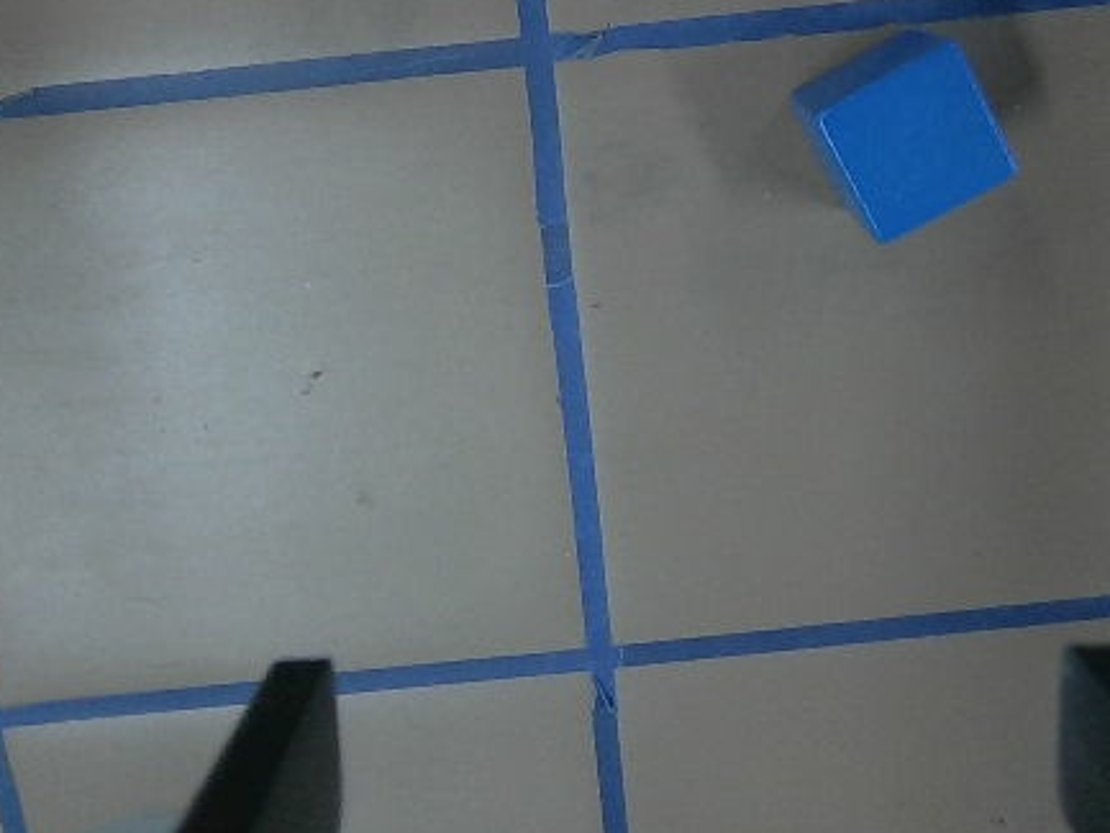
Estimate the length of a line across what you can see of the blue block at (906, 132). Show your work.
Real span ≈ 5.2 cm
Endpoints: (830, 172), (982, 93)
Apparent span = √((982 - 830)² + (172 - 93)²) = 171 px
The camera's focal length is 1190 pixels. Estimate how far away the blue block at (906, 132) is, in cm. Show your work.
Distance = focal length · real span / apparent span = 1190 · 5.2 / 171 = 36.2 cm
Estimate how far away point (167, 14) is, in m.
0.406
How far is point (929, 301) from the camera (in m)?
0.437
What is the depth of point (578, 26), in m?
0.410
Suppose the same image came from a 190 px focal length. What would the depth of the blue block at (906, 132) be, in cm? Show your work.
Distance = focal length · real span / apparent span = 190 · 5.2 / 171 = 5.8 cm
